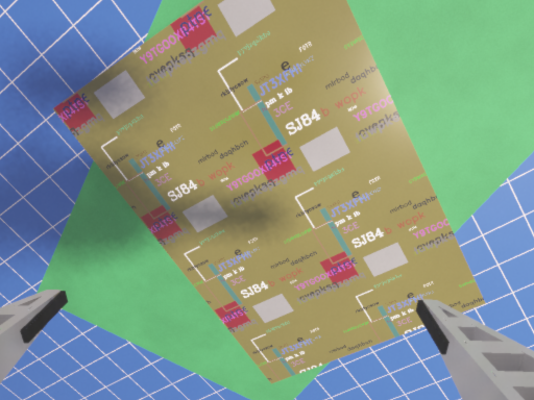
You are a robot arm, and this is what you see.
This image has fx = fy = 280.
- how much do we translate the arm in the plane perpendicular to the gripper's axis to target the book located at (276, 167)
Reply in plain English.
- Move 1.0 cm right and 1.6 cm up.
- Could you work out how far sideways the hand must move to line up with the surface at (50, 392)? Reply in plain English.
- Looks like 20.3 cm left.
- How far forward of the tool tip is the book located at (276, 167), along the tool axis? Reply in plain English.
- About 8.6 cm.
